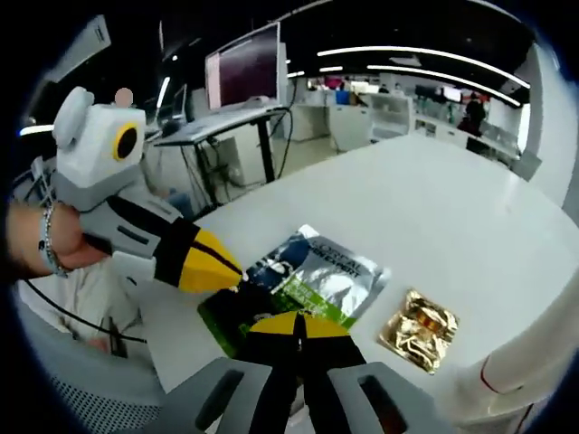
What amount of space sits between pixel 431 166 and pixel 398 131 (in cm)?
146.8

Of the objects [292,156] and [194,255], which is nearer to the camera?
[194,255]

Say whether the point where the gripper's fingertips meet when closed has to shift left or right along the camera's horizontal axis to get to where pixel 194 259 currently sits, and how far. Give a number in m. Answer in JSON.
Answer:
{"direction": "left", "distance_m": 0.084}

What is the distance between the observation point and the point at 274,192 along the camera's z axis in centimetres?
32.6

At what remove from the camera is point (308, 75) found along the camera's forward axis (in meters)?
3.689

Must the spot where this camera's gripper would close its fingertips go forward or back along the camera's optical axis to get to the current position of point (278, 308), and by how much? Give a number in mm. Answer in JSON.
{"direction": "forward", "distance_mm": 29}

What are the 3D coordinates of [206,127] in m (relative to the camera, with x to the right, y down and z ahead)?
(-0.188, -0.196, 0.311)

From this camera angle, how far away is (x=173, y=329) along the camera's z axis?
0.453 ft

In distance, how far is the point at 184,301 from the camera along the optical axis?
0.541 feet

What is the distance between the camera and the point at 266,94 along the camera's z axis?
0.395 metres

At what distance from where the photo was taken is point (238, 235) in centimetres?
24.3

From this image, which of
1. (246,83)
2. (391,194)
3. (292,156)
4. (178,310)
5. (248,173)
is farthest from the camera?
(292,156)

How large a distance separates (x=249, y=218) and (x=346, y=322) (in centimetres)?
19.4

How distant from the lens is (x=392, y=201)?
27.6 centimetres

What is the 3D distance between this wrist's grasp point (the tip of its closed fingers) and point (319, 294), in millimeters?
39

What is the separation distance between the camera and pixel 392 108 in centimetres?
143.0

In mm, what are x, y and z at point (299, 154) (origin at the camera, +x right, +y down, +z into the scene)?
(-23, -1100, 2779)

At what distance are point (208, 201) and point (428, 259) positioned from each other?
1.634m

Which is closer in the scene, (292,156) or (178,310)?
(178,310)

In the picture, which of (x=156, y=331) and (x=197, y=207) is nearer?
(x=156, y=331)

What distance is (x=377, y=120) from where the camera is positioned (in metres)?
1.629

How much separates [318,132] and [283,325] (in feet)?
12.438

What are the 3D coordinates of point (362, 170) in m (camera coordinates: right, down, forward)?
(0.128, -0.117, 0.376)

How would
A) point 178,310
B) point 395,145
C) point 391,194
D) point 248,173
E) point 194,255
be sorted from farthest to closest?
point 248,173 > point 395,145 > point 391,194 > point 178,310 > point 194,255

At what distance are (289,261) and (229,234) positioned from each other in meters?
0.100

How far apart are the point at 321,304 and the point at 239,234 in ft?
0.472

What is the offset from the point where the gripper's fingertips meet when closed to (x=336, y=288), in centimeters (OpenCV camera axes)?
(2.1, 0.3, 4.2)
